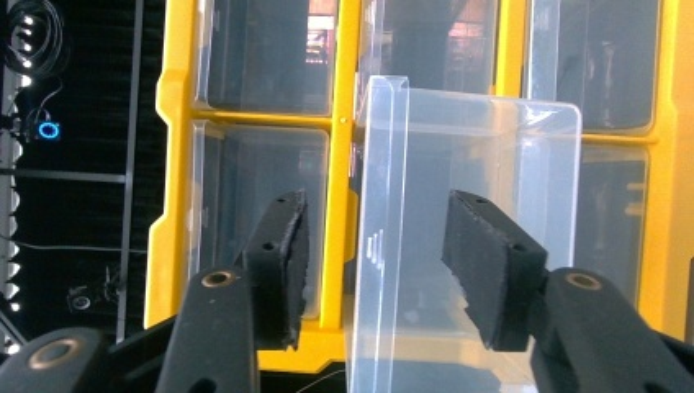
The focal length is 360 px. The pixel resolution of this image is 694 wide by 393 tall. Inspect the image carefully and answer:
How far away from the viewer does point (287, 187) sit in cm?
21.5

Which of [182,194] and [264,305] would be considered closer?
[264,305]

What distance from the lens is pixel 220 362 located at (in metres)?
0.050

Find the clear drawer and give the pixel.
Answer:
(467, 148)

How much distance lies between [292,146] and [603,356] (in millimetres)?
184

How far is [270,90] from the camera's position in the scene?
0.209 m

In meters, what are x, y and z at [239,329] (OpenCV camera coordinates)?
(-0.017, 0.022, 0.057)

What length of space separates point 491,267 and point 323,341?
0.148m

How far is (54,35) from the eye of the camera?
1.287 m

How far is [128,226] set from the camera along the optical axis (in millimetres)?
1497

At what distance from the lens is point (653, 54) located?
20.9cm

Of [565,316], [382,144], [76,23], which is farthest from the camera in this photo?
[76,23]

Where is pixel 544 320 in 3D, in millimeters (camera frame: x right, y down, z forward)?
(39, 25, 69)

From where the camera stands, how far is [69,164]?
57.07 inches

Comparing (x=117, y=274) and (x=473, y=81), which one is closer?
(x=473, y=81)

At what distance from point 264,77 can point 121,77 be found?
153.7 cm

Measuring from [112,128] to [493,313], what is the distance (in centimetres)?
170.7

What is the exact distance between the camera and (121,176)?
57.58 inches
